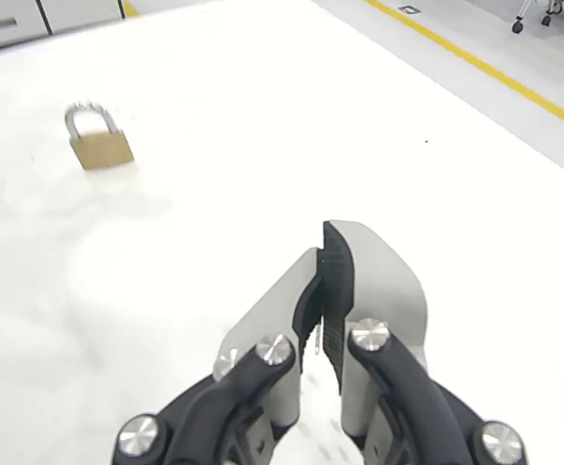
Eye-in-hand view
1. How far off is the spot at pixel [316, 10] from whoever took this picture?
about 57.1 cm
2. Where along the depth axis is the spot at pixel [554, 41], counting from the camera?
about 221.5 cm
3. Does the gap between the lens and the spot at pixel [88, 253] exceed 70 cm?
no
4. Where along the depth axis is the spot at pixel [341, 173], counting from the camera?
about 35.2 cm
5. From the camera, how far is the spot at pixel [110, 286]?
about 28.0 cm
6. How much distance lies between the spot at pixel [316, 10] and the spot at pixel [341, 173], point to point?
about 35.6 cm
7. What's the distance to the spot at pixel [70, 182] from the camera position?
about 34.9 cm
